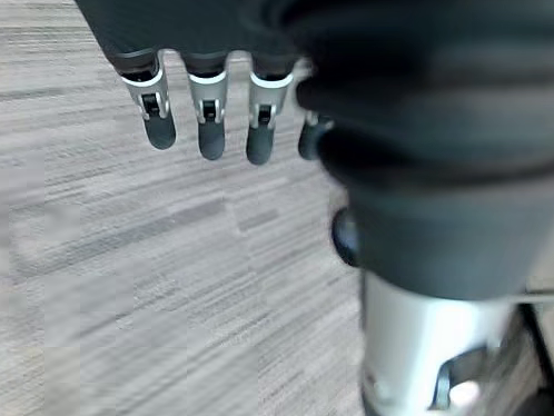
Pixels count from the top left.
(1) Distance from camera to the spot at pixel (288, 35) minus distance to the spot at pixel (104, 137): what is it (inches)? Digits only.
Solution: -21.0
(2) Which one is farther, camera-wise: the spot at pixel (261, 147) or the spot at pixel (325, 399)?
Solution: spot at pixel (325, 399)
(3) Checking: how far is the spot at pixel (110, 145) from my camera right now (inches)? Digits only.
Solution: 23.7
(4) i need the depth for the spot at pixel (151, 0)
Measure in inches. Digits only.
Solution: 2.9
